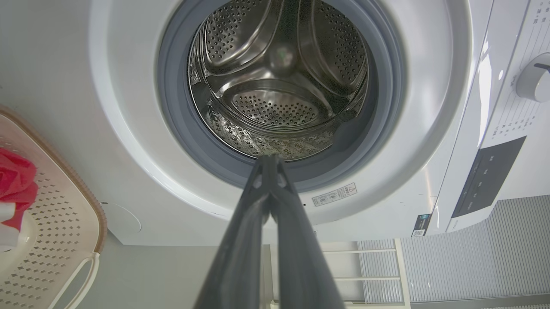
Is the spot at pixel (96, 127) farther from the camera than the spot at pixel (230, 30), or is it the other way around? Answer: the spot at pixel (230, 30)
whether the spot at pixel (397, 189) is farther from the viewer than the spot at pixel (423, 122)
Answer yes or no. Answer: yes
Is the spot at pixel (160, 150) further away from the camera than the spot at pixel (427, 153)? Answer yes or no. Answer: yes
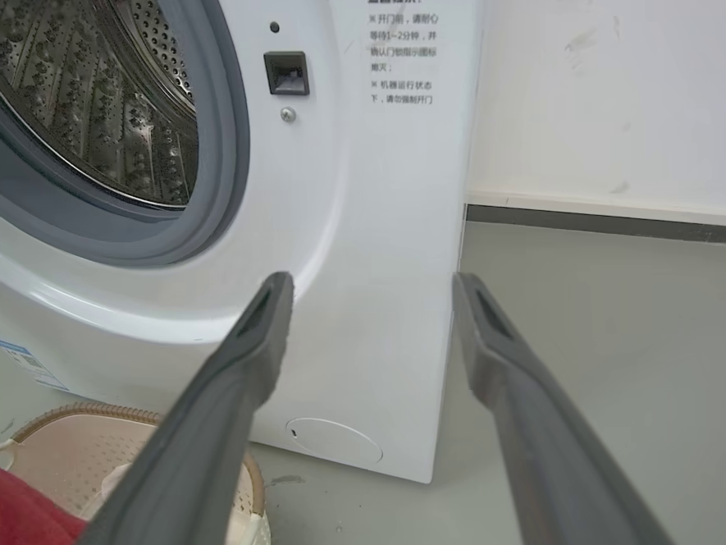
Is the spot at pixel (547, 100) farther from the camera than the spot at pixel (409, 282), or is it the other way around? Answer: the spot at pixel (547, 100)
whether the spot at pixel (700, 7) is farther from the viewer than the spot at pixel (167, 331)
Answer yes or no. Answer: yes
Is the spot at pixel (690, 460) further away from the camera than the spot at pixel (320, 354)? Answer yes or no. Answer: yes
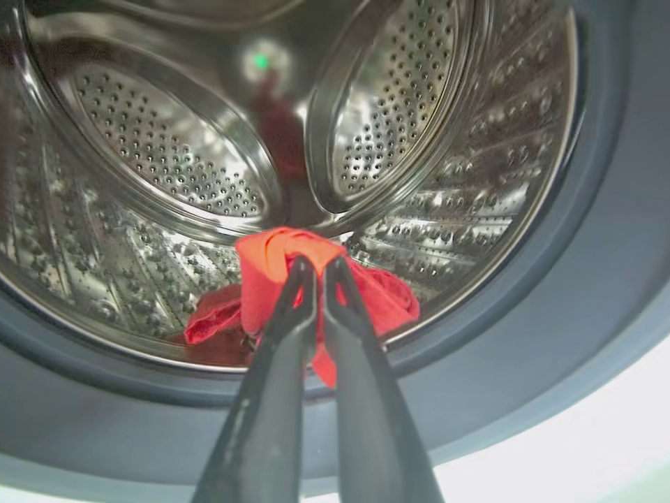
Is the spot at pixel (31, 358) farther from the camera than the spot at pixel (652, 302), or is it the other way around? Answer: the spot at pixel (31, 358)
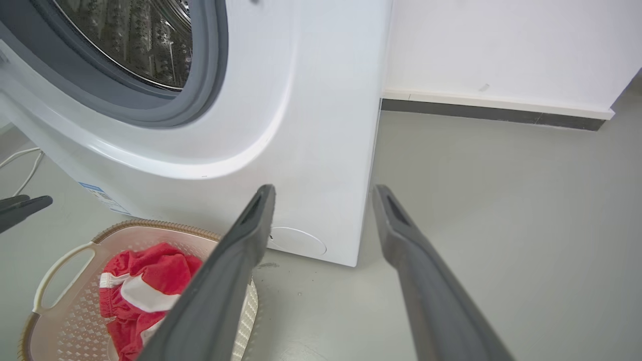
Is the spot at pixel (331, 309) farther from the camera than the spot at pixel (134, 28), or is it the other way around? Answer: the spot at pixel (134, 28)
